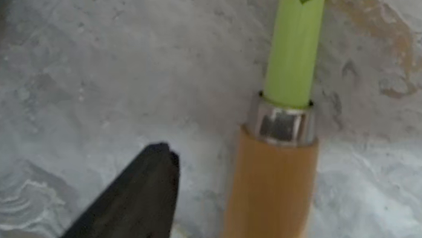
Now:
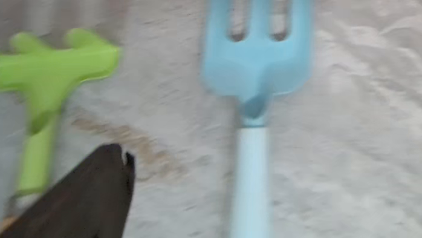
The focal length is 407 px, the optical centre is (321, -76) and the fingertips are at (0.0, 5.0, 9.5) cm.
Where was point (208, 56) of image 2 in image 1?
out of view
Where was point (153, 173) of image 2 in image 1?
[416, 87]
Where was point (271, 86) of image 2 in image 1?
out of view
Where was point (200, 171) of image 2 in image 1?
out of view
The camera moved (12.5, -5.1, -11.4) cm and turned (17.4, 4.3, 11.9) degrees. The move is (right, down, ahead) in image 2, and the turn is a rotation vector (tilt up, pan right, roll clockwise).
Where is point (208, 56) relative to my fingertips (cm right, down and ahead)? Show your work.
Same point in image 1: out of view, so can't triangulate
Estimated depth ≈ 24.0 cm
Right of the camera ≈ -6.7 cm
Down from the camera ≈ 7.3 cm
Offset = (right, down, depth) − fingertips = (-6.7, 7.3, 24.0) − (0.0, 5.0, 9.5) = (-6.7, 2.3, 14.5) cm
Is that point where the fingertips would close? no
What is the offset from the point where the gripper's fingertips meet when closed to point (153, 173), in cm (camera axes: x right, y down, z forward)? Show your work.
Same point in image 1: (416, 87)
Lens distortion: small
With the camera's turn undone = (416, 87) rotated by (-17.4, -4.3, -11.9) degrees = (449, 224)
Shift in x = 449 − 153 = 296 px
Pixels from centre = 449 − 321 = 128 px
Depth = (focal length × move right − pixels from centre × move ahead) / shift = (407 × 12.5 − 128 × (-11.4)) / 296 = (5087.5 − (-1459.2)) / 296 = 6546.7 / 296 = 22.1 cm
Right of the camera ≈ -9.2 cm
Down from the camera ≈ 12.6 cm
Offset = (right, down, depth) − fingertips = (-9.2, 12.6, 22.1) − (0.0, 5.0, 9.5) = (-9.2, 7.6, 12.6) cm
Is that point where the fingertips would close? no
